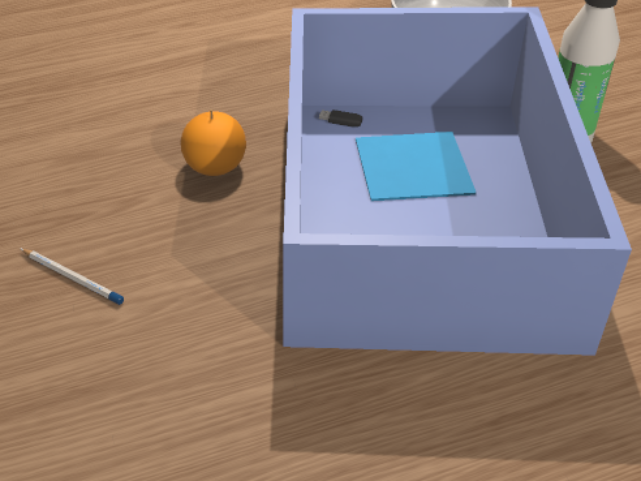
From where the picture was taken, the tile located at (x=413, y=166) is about 96.3 cm away.
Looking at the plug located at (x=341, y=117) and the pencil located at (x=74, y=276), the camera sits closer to the pencil.
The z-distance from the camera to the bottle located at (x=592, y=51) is 92.1 cm.
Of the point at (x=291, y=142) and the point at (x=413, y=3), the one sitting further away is the point at (x=413, y=3).
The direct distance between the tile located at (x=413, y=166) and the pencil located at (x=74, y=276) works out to 37.2 cm.
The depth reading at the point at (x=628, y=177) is 96.5 cm.
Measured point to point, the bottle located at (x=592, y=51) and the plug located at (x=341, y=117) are 26.4 cm apart.
